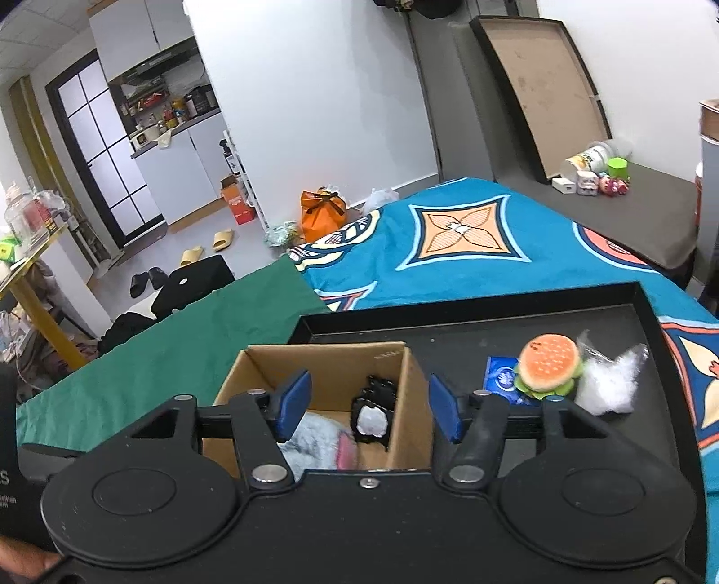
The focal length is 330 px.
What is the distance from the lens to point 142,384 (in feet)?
1.426

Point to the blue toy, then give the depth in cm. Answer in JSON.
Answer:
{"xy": [311, 440], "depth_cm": 22.8}

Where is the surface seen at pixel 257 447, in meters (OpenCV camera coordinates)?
(-0.024, 0.033, 0.065)

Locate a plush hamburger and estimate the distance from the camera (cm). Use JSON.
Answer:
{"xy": [550, 366], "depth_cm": 23.3}

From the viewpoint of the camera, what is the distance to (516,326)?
334 mm

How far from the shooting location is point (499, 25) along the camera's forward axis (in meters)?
0.540

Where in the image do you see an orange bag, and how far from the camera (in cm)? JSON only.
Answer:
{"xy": [323, 208], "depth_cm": 132.8}

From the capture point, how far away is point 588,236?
40.2cm

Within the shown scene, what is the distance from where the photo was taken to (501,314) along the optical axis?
346 mm

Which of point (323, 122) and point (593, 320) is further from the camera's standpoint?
point (323, 122)

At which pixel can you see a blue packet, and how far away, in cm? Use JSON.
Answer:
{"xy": [501, 375], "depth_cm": 27.4}

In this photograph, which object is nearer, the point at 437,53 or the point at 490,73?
the point at 490,73

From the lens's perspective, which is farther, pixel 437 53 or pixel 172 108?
pixel 172 108

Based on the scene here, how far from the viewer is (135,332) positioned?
1067mm

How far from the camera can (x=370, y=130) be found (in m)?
1.431

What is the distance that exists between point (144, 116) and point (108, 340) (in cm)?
214.7

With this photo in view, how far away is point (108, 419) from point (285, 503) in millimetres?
561

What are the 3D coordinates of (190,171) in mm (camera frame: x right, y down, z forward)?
(-1351, -934, 2147)

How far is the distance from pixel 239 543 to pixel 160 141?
2669 millimetres

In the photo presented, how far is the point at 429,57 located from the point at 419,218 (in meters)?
1.138

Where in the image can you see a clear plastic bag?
(607,382)

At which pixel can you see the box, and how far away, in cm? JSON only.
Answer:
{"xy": [411, 390], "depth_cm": 22.2}

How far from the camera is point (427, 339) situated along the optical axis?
36.3 centimetres
